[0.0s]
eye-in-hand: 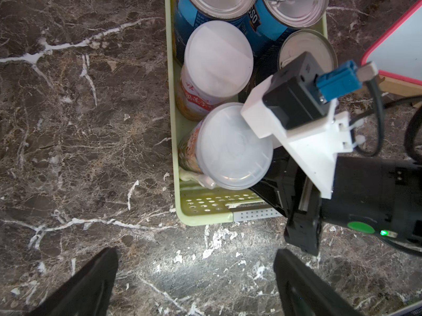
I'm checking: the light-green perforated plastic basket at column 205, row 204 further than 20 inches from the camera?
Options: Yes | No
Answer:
No
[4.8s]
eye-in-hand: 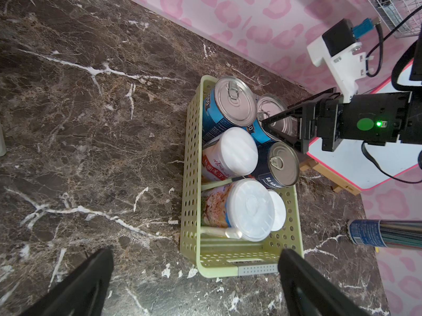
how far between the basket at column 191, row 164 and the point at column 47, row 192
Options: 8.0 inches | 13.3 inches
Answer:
8.0 inches
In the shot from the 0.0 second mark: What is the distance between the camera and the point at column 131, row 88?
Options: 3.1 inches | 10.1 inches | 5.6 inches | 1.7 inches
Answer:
10.1 inches
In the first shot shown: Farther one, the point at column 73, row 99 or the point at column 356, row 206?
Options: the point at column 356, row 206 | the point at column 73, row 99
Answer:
the point at column 73, row 99
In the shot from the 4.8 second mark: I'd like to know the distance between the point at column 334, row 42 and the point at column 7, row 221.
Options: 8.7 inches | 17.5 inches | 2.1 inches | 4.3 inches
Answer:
17.5 inches
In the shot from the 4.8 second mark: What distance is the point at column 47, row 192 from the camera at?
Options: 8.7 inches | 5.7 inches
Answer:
8.7 inches
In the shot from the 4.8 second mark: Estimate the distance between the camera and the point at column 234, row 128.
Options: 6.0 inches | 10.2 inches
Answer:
10.2 inches
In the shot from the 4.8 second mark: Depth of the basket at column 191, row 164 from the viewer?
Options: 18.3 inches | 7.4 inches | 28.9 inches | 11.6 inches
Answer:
11.6 inches
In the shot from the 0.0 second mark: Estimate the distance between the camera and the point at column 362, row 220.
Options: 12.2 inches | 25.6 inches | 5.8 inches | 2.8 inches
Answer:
5.8 inches
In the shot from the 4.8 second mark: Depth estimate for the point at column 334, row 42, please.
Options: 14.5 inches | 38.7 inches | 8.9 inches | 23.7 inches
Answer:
8.9 inches
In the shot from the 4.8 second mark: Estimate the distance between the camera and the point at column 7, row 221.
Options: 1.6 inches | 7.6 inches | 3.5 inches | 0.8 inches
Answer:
7.6 inches
